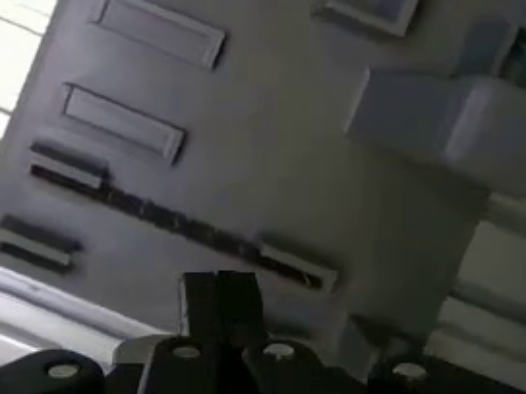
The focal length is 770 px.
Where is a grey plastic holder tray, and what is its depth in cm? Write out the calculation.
Position in the image: (178, 143)
Opposite edges: (47, 37), (480, 214)
Size in the image = sqrt((480 - 47)**2 + (214 - 37)**2) = 468 px
True size ~ 21.4 cm
Distance from the camera = focal length * true size / size in the image = 770 * 21.4 / 468 = 35.2 cm
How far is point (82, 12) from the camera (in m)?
0.34
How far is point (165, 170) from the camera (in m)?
0.34
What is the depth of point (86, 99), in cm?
33.7
